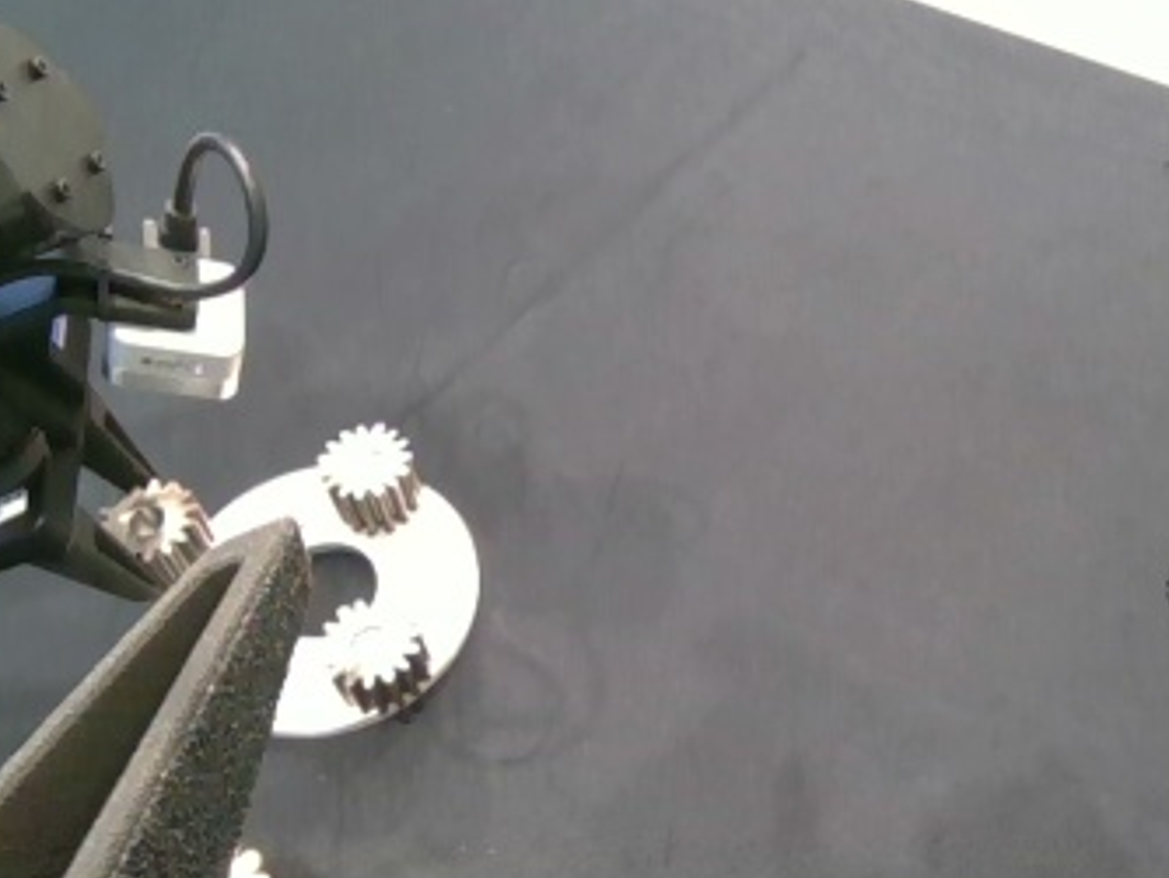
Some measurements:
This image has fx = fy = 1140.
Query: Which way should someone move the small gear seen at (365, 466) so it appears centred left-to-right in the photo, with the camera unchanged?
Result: Right.
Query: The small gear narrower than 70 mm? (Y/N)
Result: Y.
